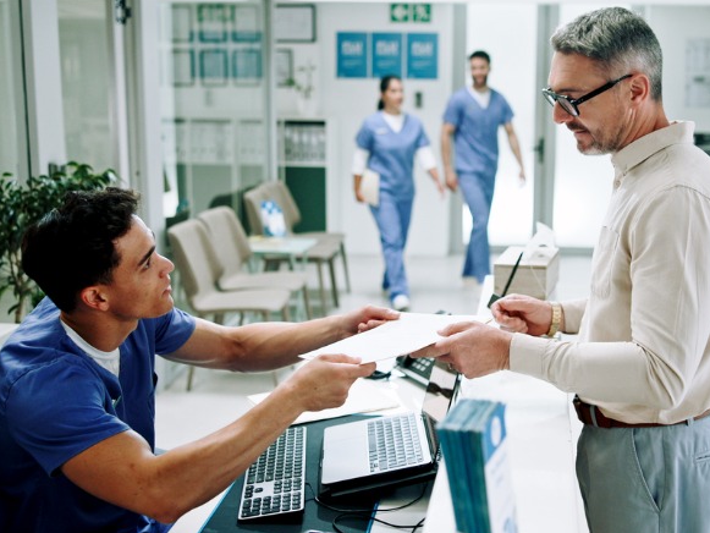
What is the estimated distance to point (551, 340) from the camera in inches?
64.5

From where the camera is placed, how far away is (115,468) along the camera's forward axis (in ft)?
5.30

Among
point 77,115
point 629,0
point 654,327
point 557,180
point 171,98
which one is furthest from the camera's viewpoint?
point 557,180

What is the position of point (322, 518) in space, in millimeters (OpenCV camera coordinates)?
(-60, 472, 1796)

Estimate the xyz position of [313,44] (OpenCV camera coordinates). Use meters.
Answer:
(-0.34, -1.83, 7.90)

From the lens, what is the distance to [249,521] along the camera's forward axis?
70.7 inches

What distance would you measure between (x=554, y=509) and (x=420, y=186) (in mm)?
6368

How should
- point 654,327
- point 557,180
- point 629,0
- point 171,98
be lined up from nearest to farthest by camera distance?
point 654,327, point 171,98, point 629,0, point 557,180

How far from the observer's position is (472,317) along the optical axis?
2073 millimetres

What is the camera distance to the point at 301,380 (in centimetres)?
167

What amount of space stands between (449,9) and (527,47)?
28.7 inches

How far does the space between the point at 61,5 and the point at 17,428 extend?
2964 millimetres

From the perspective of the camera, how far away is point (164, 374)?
193 inches

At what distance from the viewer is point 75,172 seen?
3704 mm

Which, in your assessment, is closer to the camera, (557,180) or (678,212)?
(678,212)

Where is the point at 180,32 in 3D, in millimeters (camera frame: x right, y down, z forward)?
(-975, -1316, 5473)

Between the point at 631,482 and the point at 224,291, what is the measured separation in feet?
12.1

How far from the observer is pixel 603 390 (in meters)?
1.56

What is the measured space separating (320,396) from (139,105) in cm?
335

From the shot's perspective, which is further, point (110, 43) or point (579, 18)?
point (110, 43)

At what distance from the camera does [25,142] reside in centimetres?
382

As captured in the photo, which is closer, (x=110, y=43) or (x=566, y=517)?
(x=566, y=517)

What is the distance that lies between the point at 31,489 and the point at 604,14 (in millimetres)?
1327
